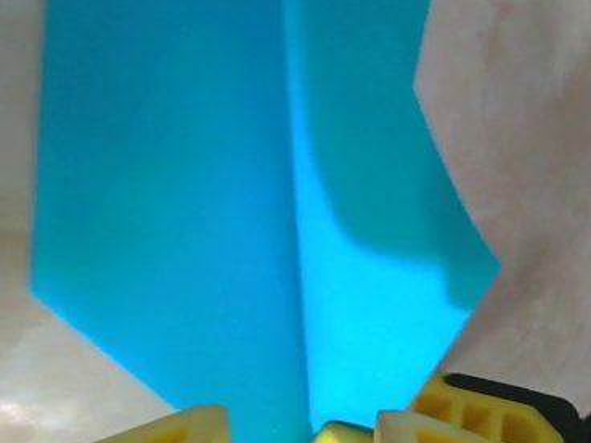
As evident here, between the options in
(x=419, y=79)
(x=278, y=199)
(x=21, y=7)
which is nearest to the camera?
(x=21, y=7)

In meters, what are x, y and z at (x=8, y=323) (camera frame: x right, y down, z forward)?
(-0.050, 0.018, 0.109)

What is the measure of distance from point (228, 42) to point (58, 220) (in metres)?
0.046

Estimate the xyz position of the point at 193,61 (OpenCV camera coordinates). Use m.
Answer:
(-0.019, -0.030, 0.118)

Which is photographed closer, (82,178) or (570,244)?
(82,178)

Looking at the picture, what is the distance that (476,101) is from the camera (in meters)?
0.189

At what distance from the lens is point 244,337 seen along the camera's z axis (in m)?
0.149

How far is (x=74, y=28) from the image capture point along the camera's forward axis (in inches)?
4.00

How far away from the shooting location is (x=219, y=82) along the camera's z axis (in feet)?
0.405

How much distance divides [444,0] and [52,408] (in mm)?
134

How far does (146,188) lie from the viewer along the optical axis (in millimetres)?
120

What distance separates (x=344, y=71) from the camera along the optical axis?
0.145 m

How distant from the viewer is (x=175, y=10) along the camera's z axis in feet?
0.370

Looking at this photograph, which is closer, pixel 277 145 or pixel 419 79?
pixel 277 145

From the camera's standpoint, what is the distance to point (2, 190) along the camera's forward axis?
0.102 m

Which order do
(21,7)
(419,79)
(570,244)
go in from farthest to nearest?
1. (570,244)
2. (419,79)
3. (21,7)

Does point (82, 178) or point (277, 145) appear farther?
point (277, 145)

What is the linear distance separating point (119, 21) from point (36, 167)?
0.093 ft

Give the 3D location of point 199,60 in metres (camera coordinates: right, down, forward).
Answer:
(-0.018, -0.031, 0.119)

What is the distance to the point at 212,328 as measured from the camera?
0.464 ft
